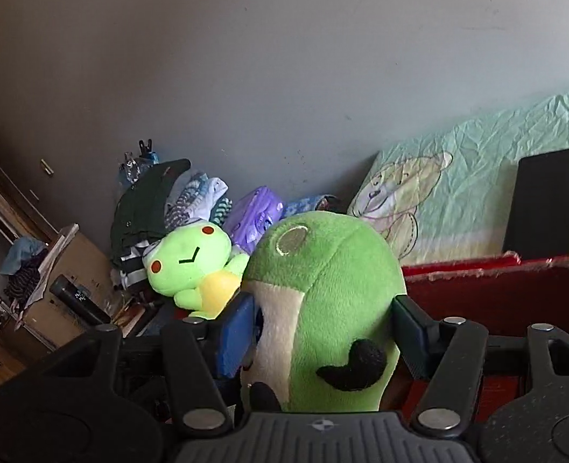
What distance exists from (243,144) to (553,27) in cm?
62.3

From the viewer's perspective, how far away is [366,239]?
13.5cm

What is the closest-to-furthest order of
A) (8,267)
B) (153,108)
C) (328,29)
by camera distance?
(328,29) < (153,108) < (8,267)

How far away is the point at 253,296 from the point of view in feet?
0.437

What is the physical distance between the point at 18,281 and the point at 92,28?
824 millimetres

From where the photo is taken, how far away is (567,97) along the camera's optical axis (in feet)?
1.331

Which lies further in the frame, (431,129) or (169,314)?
(169,314)

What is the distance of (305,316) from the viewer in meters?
0.123

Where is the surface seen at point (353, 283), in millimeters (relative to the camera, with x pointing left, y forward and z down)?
(-21, 125, 16)

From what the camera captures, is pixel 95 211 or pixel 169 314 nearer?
pixel 169 314

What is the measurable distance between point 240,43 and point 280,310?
2.035 ft

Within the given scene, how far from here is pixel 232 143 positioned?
0.840 meters

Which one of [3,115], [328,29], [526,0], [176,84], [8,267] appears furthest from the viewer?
[3,115]

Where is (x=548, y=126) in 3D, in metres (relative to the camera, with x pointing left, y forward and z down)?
(-0.320, 0.401, -0.125)

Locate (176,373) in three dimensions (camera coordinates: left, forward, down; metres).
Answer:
(0.021, 0.073, 0.028)

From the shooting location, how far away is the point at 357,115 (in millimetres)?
638

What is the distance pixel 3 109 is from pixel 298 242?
1.866 meters

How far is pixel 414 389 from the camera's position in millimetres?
255

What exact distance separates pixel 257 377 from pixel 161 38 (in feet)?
2.490

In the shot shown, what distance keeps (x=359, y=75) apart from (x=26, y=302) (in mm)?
1155

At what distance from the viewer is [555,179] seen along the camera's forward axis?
1.096 ft

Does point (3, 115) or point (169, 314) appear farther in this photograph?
point (3, 115)

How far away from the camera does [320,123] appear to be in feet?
2.257
